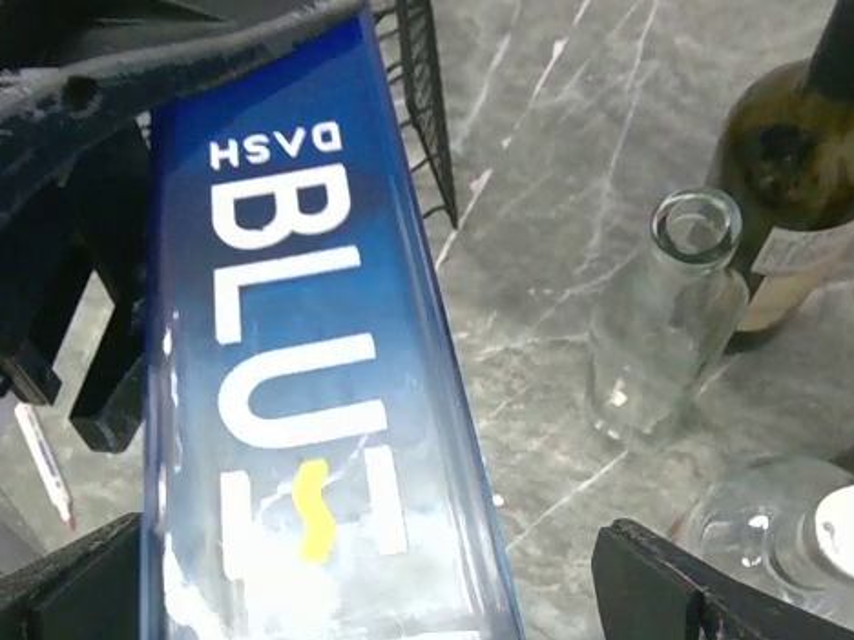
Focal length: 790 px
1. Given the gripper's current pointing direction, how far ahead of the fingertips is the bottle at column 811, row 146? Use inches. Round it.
8 in
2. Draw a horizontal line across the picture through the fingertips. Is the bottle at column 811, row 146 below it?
no
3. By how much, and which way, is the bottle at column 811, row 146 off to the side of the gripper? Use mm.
right: 167 mm
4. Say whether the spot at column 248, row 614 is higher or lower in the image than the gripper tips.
lower
